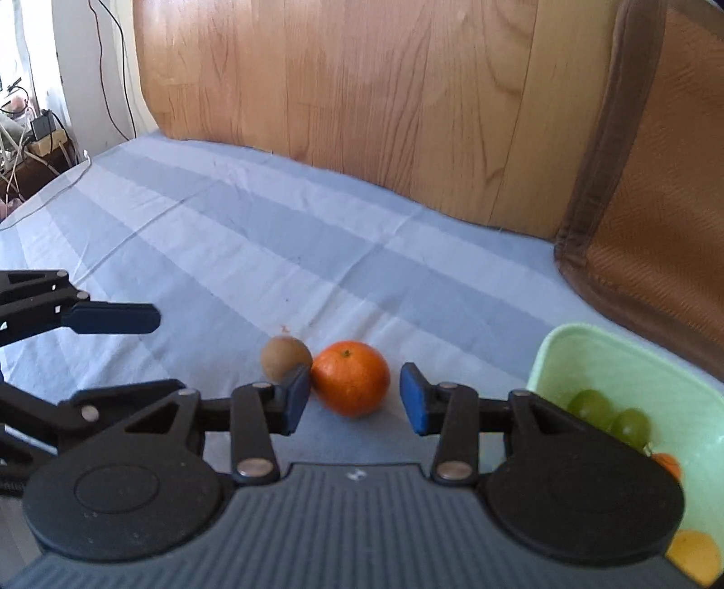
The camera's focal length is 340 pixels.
To reach the orange seen at [350, 375], the wooden headboard seen at [466, 107] would have to move horizontally in the image, toward the left.
the depth move for the wooden headboard seen at [466, 107] to reach the brown kiwi, relative to the camera, is closer
toward the wooden headboard seen at [466, 107], the camera-relative depth direction for the orange seen at [350, 375]: farther
from the camera's view, the wooden headboard seen at [466, 107] is, relative to the brown kiwi, on the right.
The answer for where the orange seen at [350, 375] is vertically in the image relative to the wooden headboard seen at [466, 107] is down.
The way the wooden headboard seen at [466, 107] must go, vertically in the frame, to land at the brown kiwi is down.
